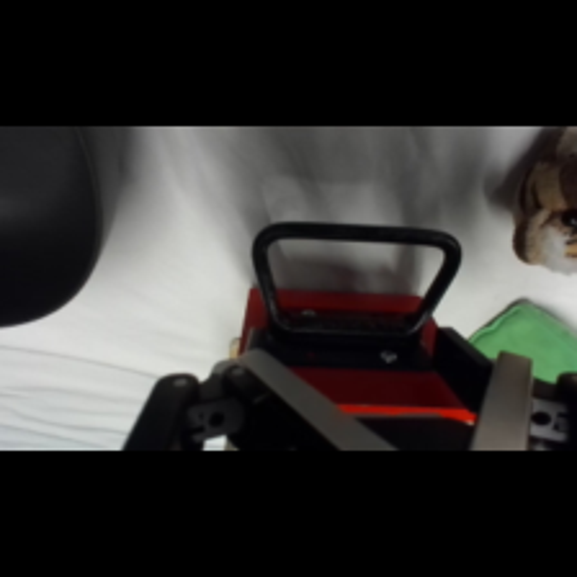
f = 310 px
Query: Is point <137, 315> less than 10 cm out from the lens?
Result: nope
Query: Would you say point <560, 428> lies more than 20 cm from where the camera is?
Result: nope
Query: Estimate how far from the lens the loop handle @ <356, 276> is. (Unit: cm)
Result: 20.8
